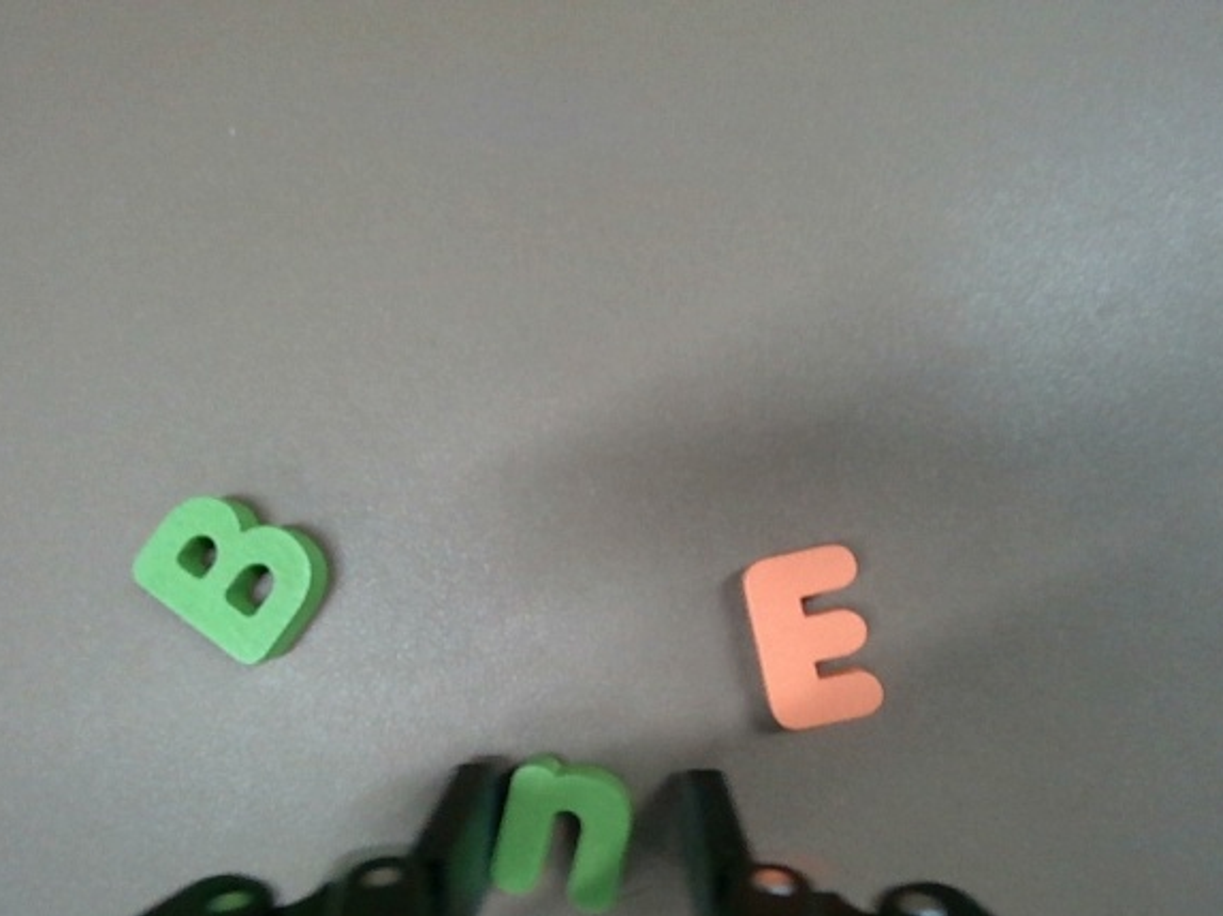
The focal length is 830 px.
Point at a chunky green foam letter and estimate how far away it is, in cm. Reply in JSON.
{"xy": [201, 564], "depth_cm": 16.0}
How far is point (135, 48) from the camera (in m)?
0.166
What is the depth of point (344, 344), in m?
0.162
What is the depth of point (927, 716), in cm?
15.7
